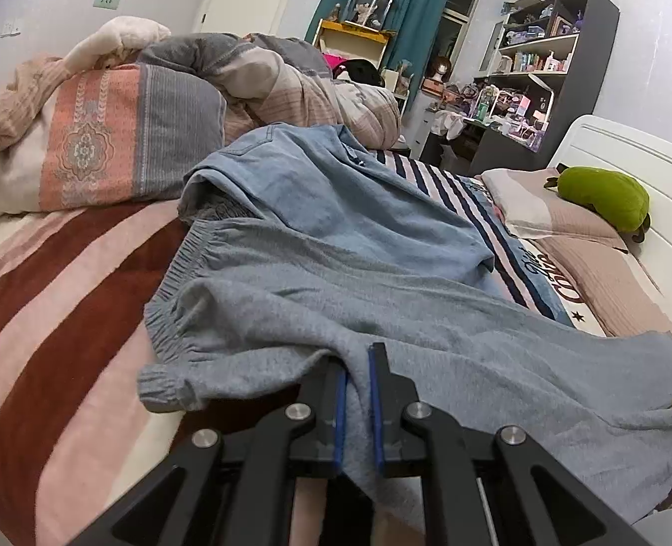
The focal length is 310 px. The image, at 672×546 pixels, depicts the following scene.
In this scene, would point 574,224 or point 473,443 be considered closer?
point 473,443

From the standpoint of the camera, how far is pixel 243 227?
12.87 inches

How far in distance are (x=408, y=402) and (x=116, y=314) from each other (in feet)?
0.851

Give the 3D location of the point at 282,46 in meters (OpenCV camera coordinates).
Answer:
(-0.169, -0.654, 0.703)

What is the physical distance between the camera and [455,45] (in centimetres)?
219.1

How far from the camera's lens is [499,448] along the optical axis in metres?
0.059

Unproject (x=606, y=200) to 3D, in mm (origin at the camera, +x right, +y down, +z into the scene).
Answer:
(852, -234, 668)

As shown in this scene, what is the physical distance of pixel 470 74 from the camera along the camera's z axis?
2.292 m

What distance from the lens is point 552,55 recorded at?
114.0 centimetres

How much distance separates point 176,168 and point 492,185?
3.624 feet

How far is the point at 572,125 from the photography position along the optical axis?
1106 millimetres

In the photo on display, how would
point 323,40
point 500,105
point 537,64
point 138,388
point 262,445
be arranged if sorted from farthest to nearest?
point 323,40, point 500,105, point 537,64, point 138,388, point 262,445

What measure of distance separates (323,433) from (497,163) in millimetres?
1600

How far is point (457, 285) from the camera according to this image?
14.73 inches

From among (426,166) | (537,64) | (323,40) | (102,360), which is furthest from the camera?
(323,40)

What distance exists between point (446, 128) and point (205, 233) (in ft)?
6.259

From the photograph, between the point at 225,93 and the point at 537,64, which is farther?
the point at 537,64

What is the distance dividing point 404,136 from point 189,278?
114.89 inches

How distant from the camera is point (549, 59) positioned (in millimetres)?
1146

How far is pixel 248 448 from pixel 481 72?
3122 mm

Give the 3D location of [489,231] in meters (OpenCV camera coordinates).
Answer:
(0.399, -0.109, 0.724)

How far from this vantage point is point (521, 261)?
2.072 ft

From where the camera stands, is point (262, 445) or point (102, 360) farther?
point (102, 360)
